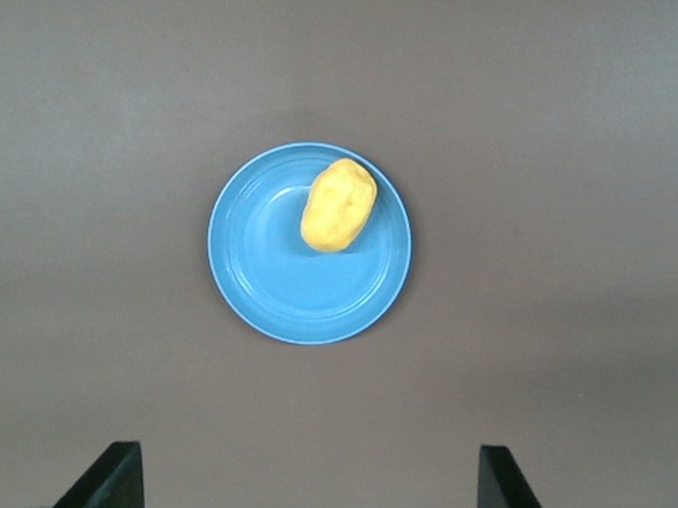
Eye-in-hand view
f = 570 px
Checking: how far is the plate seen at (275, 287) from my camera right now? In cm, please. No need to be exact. Approximately 58 centimetres.
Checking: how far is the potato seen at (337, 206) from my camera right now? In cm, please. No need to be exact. Approximately 53 centimetres.
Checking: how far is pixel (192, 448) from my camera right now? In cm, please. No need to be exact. Approximately 62 centimetres.
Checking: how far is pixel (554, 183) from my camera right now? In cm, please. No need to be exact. Approximately 56 centimetres.
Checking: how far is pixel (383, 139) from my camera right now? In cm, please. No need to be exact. Approximately 57 centimetres.
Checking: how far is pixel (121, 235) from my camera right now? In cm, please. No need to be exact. Approximately 60 centimetres.
